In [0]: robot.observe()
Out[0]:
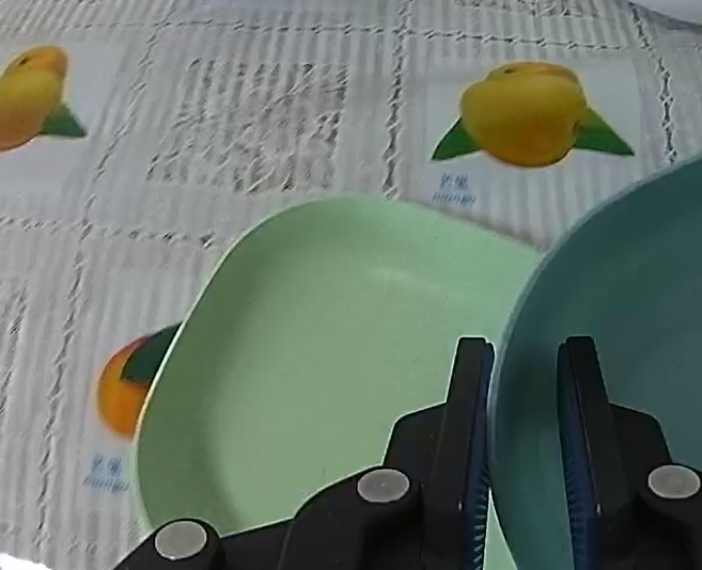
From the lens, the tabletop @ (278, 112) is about 279 mm away.
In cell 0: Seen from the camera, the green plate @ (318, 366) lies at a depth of 222 mm.
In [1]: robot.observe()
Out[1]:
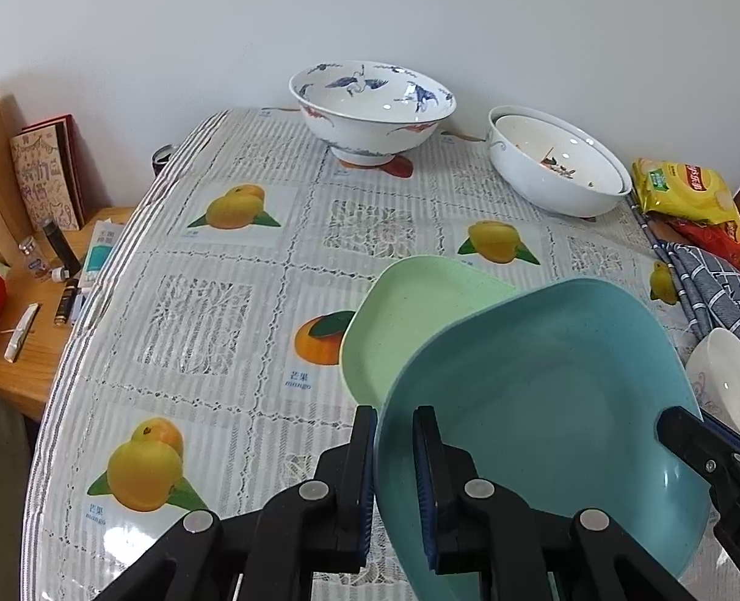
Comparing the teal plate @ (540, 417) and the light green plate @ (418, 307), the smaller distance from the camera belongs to the teal plate.
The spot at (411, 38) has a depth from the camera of 397 mm.
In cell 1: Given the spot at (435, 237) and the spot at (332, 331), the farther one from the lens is the spot at (435, 237).
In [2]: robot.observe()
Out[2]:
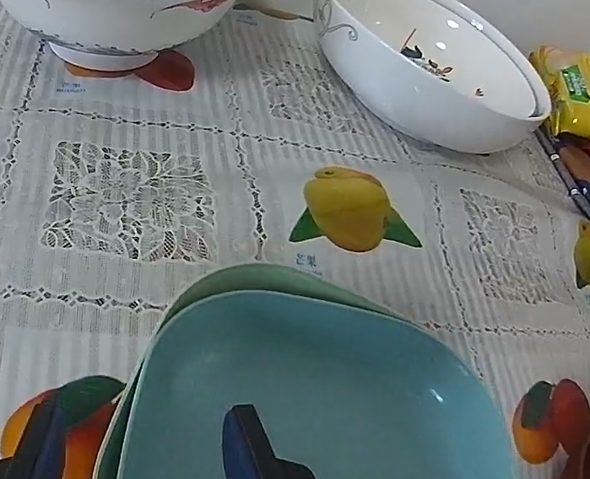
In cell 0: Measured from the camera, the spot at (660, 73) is 274 mm away.
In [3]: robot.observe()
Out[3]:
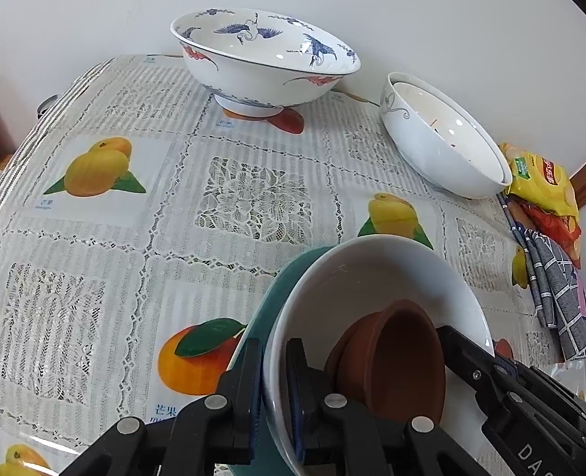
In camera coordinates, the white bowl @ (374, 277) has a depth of 133 mm.
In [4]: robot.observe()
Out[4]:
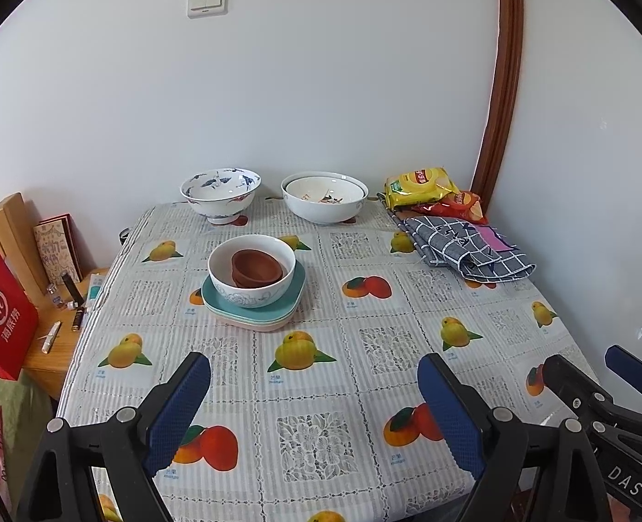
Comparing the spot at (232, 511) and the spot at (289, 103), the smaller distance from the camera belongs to the spot at (232, 511).
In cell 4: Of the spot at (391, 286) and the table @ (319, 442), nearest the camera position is the table @ (319, 442).
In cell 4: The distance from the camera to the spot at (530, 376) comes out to 329 mm.
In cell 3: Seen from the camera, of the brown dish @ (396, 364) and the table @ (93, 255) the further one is the table.
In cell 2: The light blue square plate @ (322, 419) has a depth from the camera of 191 mm.
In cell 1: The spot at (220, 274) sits 285 mm from the camera.
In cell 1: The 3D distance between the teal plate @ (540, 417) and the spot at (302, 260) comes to 223 mm.
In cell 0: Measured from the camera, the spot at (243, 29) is 302 mm away.
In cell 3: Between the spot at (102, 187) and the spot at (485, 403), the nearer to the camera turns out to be the spot at (485, 403).
